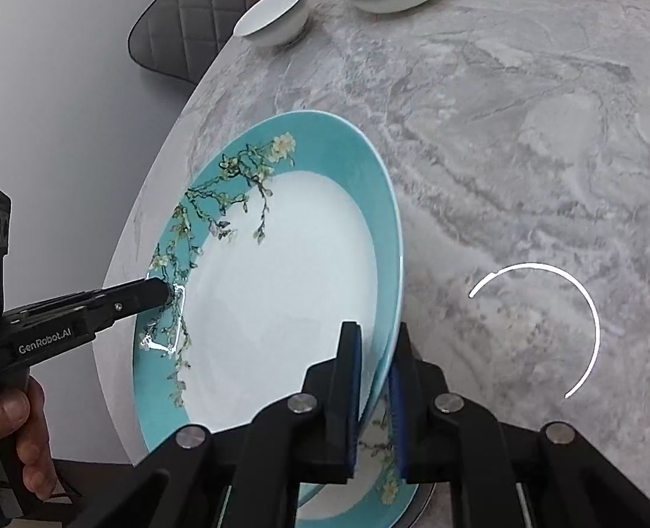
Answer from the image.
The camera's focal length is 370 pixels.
Find the distance between the surface at (248,385) and the camera.
about 192 millimetres

Find the distance between the surface at (585,506) and the camera.
about 44 millimetres

Find the distance between the surface at (407,473) and the camera.
about 70 millimetres

